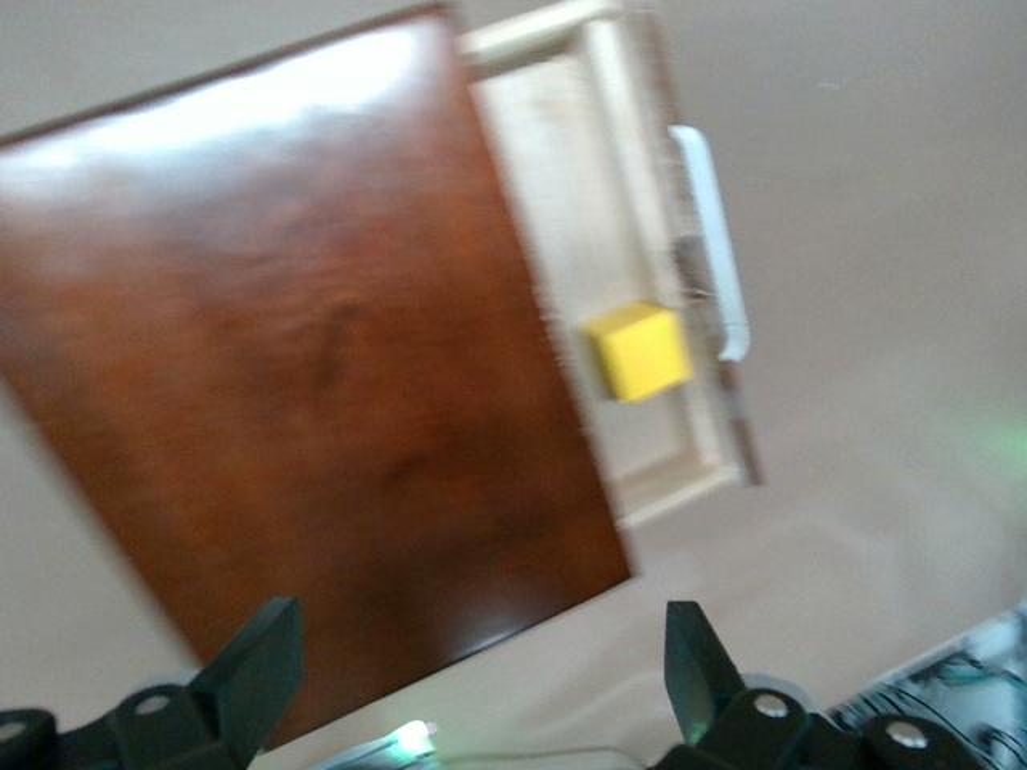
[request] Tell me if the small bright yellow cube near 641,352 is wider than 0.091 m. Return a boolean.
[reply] False
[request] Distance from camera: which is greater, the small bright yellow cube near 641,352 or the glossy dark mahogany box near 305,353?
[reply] The small bright yellow cube.
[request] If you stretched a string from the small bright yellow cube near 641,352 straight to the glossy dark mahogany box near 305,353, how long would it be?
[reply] 21.3 cm.
